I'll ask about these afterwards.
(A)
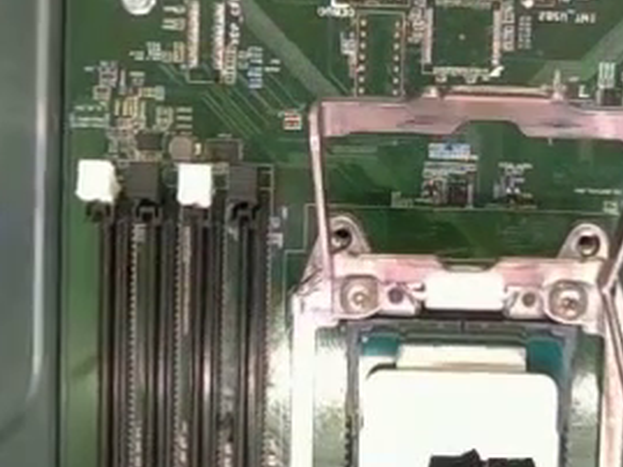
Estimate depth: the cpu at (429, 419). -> 8.1 inches
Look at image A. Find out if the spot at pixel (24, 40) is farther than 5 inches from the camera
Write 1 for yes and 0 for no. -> 1
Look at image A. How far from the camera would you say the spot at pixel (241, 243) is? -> 8.3 inches
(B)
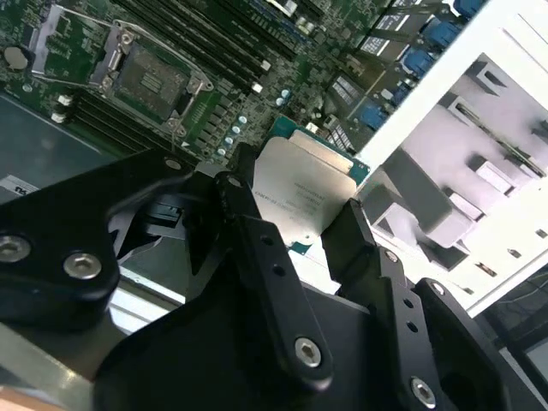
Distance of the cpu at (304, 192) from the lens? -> 5.5 inches
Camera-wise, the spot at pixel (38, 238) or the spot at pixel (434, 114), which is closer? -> the spot at pixel (38, 238)
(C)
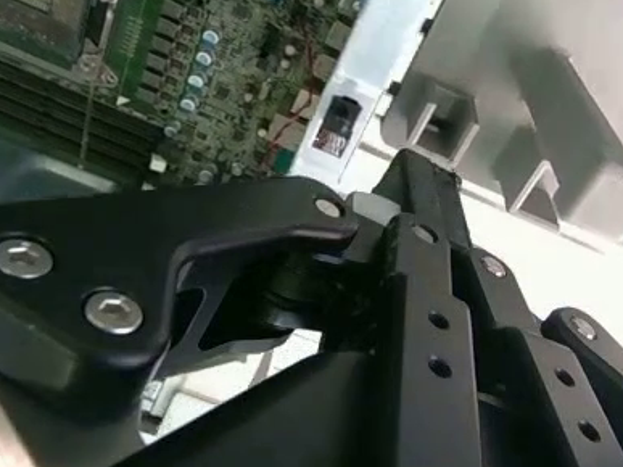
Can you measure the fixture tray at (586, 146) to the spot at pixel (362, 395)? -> 7.5 inches
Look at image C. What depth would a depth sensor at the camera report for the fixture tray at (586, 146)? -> 9.3 inches
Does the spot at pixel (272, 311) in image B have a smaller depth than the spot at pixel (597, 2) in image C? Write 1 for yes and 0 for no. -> 1
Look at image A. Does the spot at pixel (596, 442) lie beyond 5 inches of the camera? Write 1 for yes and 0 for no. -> 1
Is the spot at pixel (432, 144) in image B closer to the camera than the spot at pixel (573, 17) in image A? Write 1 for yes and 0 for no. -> 0
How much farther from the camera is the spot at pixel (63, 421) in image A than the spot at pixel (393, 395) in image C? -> 5.9 inches
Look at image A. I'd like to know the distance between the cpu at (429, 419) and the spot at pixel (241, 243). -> 2.3 inches
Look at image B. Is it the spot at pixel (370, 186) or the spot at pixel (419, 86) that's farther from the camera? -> the spot at pixel (370, 186)
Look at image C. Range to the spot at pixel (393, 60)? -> 7.1 inches
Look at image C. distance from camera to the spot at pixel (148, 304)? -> 3.0 inches
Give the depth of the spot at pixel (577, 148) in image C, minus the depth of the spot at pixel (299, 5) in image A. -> 1.5 inches
